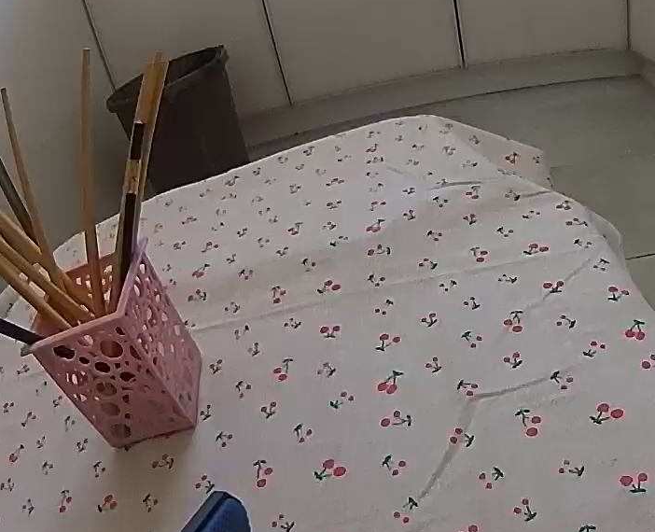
Looking at this photo, what's the depth of the holder at pixel (123, 375) in centimeters? Reply in plain English.
It's 32.3 centimetres away.
What depth would a depth sensor at the camera report for the tablecloth at pixel (445, 375) in centimeters? Reply in plain English.
Somewhere near 32.2 centimetres.
Hey, which is nearer the camera, the surface at (221, 76) or the surface at (513, 219)? Reply in plain English.
The surface at (513, 219) sits closer.
Could you check if the surface at (600, 151) is closer to the camera than 60 centimetres?
Nope.
depth from camera for the surface at (430, 128)
(in centimeters) Reply in plain English.
That's 57.4 centimetres.
What depth does the camera see the surface at (306, 464) at in centimeters? Reply in plain English.
Looks like 30.2 centimetres.
The surface at (20, 80): how much farther than the surface at (627, 455) in centimeters? Reply in plain English.
I'd say 67.5 centimetres.
